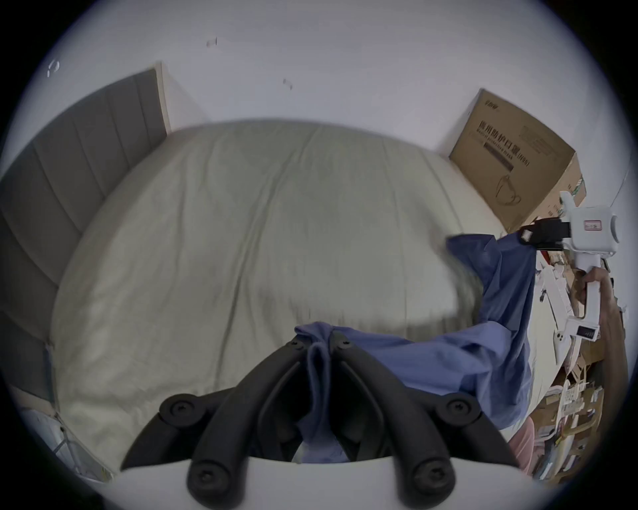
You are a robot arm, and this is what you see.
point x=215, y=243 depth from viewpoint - 290 millimetres
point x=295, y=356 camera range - 82 millimetres
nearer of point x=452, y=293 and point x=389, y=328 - point x=389, y=328
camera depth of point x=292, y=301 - 259 millimetres
